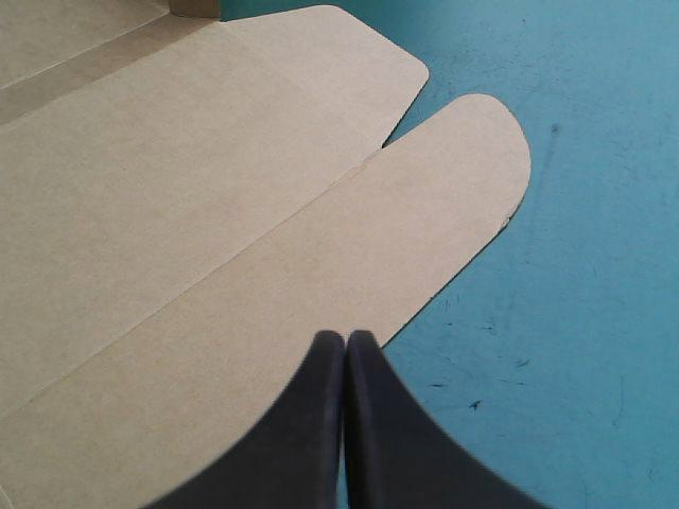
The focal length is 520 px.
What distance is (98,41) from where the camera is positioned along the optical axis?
0.44 m

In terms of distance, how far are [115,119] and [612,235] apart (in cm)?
34.5

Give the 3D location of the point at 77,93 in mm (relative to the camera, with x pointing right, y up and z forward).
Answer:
(-200, 105, 407)

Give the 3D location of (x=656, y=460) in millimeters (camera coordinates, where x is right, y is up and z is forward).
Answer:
(141, -103, 234)

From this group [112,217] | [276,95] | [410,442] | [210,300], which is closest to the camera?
[410,442]

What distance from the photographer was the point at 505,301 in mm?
286

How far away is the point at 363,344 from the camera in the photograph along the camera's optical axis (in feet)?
0.36

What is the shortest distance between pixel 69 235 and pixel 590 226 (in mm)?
312

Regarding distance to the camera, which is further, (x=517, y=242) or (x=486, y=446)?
(x=517, y=242)

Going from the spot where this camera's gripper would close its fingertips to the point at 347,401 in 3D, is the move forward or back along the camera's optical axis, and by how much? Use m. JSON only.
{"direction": "back", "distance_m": 0.022}

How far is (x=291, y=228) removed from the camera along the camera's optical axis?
12.56 inches

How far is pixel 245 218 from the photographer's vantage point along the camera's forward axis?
0.32 m

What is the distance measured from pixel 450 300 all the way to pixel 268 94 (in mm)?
216

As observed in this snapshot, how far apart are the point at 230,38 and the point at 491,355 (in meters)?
0.34

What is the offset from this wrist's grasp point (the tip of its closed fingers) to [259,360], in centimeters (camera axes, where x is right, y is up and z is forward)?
(-4.1, -3.4, 14.4)

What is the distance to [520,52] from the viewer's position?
16.93 inches

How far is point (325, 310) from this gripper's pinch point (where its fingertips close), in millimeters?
162

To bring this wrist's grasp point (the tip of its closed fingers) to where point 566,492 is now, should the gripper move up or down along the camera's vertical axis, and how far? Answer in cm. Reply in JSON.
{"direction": "down", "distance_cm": 8.1}

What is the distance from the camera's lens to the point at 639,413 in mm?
247

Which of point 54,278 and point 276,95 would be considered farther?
point 276,95

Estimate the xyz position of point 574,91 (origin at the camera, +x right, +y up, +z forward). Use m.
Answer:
(0.177, 0.104, 0.396)

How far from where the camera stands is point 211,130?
377mm

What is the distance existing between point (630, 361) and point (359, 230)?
0.16 metres

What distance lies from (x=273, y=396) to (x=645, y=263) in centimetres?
21.8

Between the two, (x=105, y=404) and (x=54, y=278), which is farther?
(x=54, y=278)

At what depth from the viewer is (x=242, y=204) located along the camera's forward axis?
1.089 feet

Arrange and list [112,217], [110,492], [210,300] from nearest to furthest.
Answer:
[110,492] → [210,300] → [112,217]
